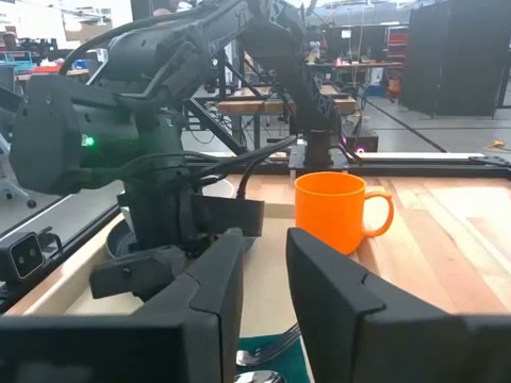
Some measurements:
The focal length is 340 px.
After a 9 centimeters push forward along its pointing axis, is the end effector still shy of the green cloth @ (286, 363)?
A: No B: Yes
B: Yes
vertical gripper-frame offset to the fork?
A: 17.7 centimeters down B: 17.7 centimeters up
A: 17.7 centimeters down
Distance from the end of the fingers to the orange mug, please.
A: 30.4 centimeters B: 13.9 centimeters
A: 30.4 centimeters
What is the lateral distance, with direction, from the gripper tips to the green cloth?
A: 3.0 centimeters to the left B: 3.0 centimeters to the right
B: 3.0 centimeters to the right
How far in front of the tool tip does the fork sit along the approach axis, ignoring sideways offset?
A: 52.1 centimeters B: 12.3 centimeters C: 25.3 centimeters
B: 12.3 centimeters
